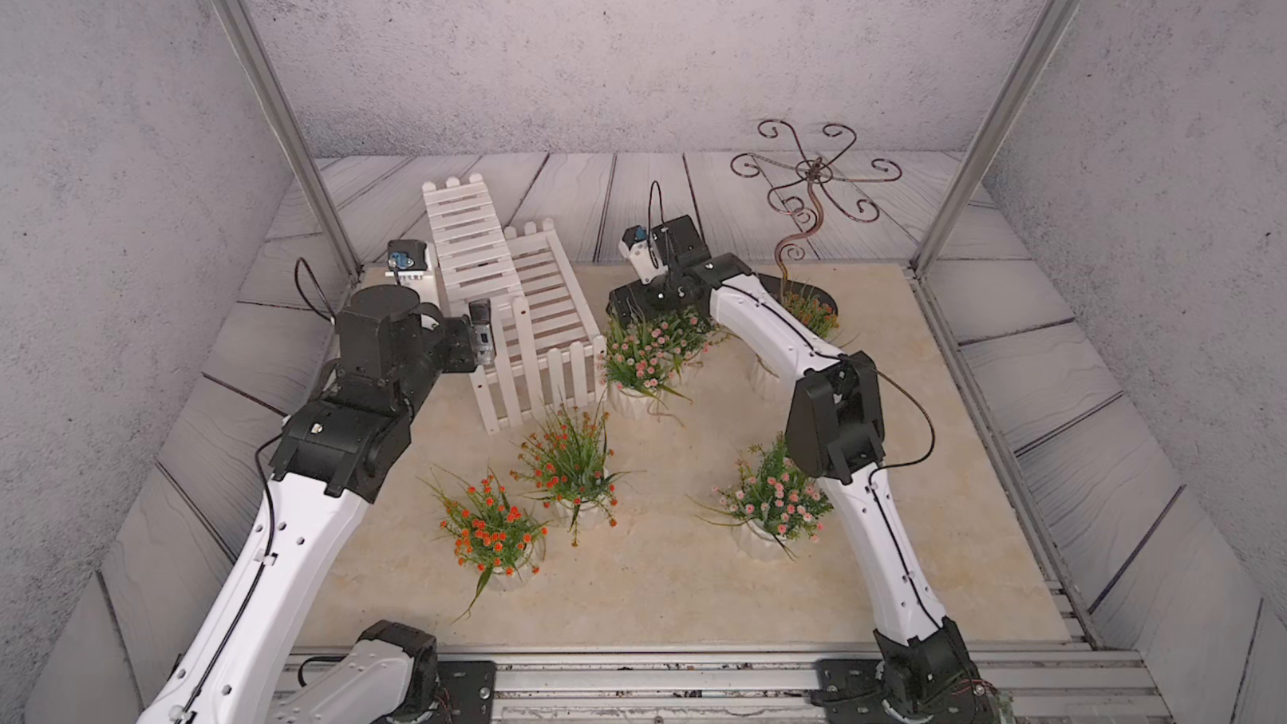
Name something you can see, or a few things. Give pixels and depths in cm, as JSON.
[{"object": "orange flower potted plant", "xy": [489, 537], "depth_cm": 72.2}, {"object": "bronze wire scroll stand", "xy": [811, 173], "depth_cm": 92.5}]
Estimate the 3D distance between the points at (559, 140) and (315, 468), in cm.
75.0
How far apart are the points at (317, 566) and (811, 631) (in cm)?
64.8
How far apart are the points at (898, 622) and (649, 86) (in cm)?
81.5
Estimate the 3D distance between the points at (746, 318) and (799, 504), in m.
0.238
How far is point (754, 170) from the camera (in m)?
0.909
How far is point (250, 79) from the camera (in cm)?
92.7
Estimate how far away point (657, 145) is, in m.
1.068
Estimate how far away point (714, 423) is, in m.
0.999
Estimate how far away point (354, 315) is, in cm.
48.4
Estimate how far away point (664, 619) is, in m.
0.807
